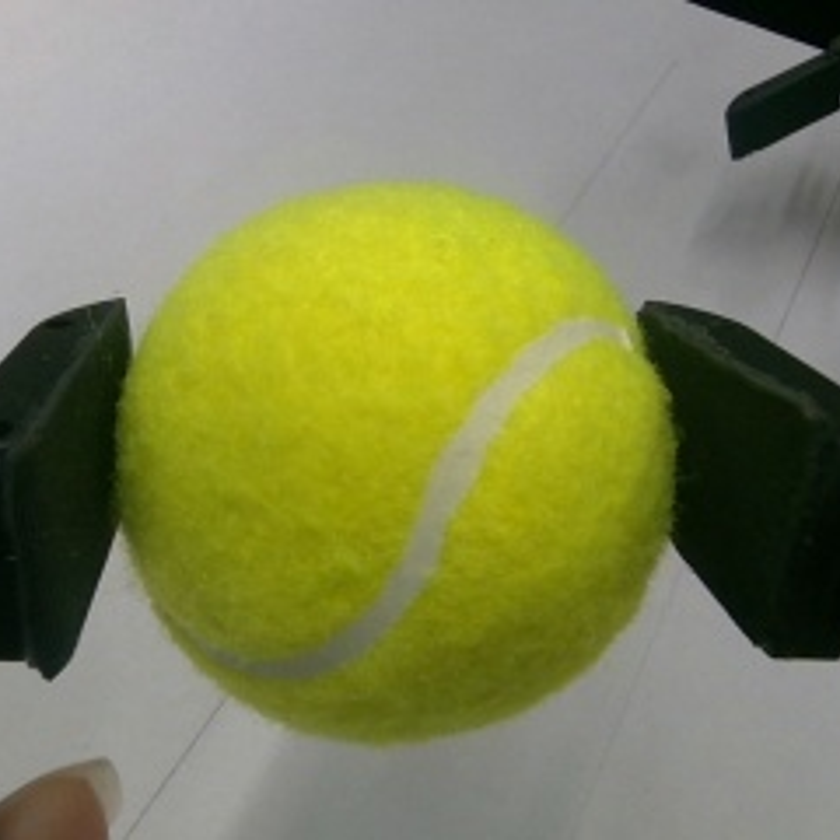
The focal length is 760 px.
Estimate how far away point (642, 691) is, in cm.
21.2
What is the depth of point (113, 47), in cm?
35.4
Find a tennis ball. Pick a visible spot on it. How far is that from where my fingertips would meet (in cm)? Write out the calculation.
Where the fingertips would meet: pixel (366, 387), depth ≈ 10.8 cm
Tennis ball: pixel (397, 456), depth ≈ 7.7 cm
Ahead = object depth - fingertip depth = 7.7 - 10.8 = -3.1 cm
Right of the fingertips ≈ 0.2 cm
Down from the fingertips ≈ 0.8 cm
Total distance = √(ahead² + right² + down²) = √((-3.1)² + 0.2² + 0.8²) = 3.2 cm
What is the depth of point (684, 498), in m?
0.100
